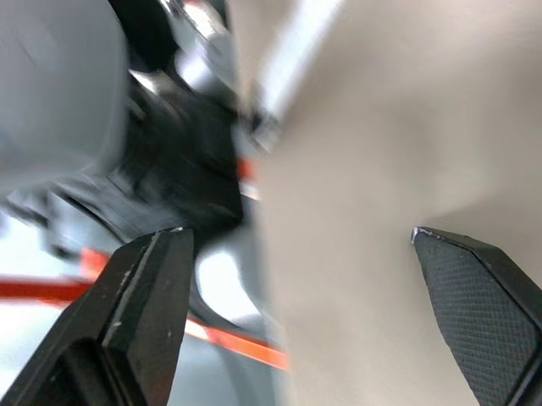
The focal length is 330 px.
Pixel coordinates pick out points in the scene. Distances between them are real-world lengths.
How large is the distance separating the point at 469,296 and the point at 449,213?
0.030 m

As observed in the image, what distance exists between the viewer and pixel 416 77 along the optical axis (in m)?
0.104

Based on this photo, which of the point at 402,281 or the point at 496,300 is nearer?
the point at 496,300

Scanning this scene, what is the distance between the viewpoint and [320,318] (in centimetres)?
10.7

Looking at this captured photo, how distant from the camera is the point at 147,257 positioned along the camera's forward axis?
71 mm

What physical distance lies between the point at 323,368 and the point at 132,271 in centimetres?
7.0

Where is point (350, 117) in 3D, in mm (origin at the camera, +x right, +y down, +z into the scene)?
(26, -29, 111)

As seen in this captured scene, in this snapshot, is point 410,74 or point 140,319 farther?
point 410,74

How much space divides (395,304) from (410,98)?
0.064 metres

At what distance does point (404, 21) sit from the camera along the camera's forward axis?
0.112 meters

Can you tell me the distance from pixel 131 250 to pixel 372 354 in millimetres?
74

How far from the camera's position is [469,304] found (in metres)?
0.073

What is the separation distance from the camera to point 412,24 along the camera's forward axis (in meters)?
0.111

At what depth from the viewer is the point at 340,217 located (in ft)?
0.373

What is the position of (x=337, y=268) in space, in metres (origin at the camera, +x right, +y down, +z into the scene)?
(0.021, 0.021, 0.108)

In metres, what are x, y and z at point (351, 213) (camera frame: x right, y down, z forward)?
(0.027, 0.003, 0.112)

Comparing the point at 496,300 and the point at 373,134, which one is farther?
the point at 373,134

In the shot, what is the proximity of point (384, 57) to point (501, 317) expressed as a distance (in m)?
0.087

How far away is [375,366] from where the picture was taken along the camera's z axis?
96 millimetres

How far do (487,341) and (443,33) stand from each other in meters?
0.094

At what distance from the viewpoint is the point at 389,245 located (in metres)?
0.102
